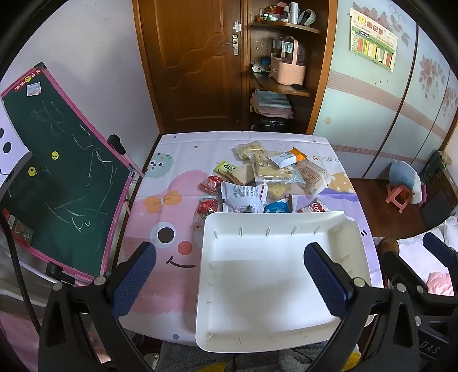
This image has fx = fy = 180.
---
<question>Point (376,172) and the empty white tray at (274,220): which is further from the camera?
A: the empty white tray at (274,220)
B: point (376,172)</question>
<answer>B</answer>
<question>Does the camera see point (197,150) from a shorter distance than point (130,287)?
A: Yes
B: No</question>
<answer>B</answer>
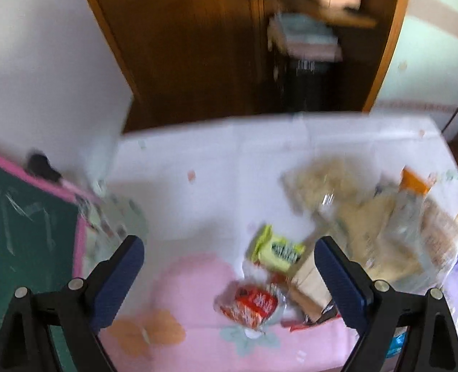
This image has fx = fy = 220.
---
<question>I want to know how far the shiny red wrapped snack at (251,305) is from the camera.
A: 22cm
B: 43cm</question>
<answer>A</answer>
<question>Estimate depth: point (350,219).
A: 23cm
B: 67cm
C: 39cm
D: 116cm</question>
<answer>A</answer>
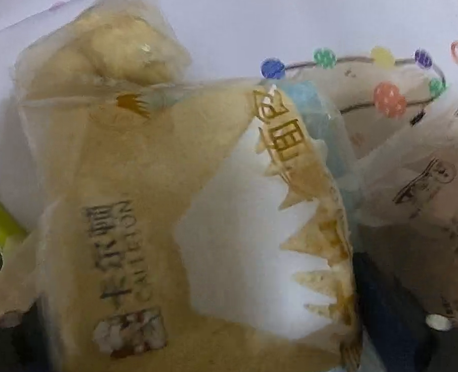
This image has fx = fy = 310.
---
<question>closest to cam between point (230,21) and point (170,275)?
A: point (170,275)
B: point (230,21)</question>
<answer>A</answer>
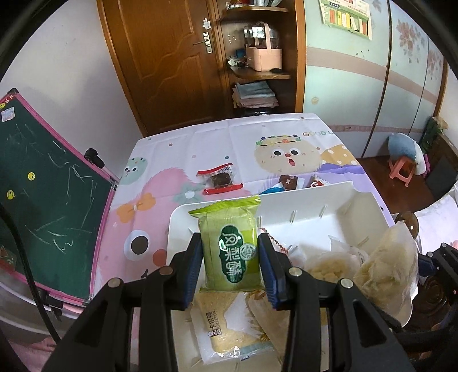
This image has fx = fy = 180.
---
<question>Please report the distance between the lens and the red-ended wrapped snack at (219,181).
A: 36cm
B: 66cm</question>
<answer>A</answer>
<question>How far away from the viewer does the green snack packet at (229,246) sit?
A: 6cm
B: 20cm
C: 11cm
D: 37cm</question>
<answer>C</answer>
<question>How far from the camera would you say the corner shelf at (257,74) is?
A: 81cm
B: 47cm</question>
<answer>A</answer>
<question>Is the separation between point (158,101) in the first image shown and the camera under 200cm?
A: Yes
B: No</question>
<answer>A</answer>
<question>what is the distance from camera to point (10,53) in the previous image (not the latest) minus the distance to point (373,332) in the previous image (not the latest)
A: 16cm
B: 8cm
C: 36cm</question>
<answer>B</answer>
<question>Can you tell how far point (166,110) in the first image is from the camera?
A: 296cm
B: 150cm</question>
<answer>B</answer>
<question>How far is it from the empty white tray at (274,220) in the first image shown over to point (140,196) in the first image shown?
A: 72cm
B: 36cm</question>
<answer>B</answer>
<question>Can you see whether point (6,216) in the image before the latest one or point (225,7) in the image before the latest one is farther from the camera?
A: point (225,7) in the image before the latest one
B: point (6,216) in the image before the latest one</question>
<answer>A</answer>
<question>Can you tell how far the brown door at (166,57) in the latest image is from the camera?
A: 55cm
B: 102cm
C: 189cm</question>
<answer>B</answer>
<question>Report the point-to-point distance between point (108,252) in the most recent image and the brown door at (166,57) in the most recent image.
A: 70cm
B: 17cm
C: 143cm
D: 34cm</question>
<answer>C</answer>
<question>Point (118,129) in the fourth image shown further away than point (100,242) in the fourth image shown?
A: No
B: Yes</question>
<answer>B</answer>
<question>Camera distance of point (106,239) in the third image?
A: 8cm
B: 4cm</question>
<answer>A</answer>
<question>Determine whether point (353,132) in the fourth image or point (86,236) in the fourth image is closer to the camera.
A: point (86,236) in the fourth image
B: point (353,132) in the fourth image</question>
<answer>A</answer>
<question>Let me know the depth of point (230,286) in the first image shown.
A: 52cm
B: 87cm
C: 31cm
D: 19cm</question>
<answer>C</answer>
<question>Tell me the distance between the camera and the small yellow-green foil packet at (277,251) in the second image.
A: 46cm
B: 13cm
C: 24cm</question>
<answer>C</answer>
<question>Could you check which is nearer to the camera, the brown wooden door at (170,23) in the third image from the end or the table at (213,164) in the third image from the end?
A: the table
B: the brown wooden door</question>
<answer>A</answer>
